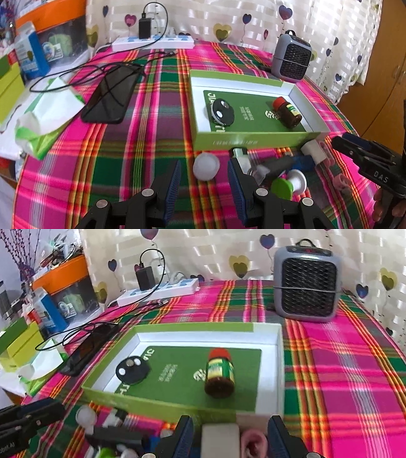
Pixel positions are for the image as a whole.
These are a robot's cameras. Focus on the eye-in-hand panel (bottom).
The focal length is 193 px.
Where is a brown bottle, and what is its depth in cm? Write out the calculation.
Pixel: (219, 373)
Edges: (205, 373), (233, 373)
Size in the image = 233 − 205 = 28 px
Real size ≈ 2.9 cm
Depth = focal length × real size ÷ size in the image = 193 × 2.9 ÷ 28 = 20.0 cm
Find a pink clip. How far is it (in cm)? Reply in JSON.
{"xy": [255, 451], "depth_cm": 15.0}
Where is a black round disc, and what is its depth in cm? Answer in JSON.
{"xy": [132, 370], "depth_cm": 23.6}
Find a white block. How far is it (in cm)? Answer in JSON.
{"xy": [220, 450], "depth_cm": 14.8}
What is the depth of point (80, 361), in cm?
28.6
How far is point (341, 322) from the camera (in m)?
0.318
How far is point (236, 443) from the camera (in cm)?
15.2
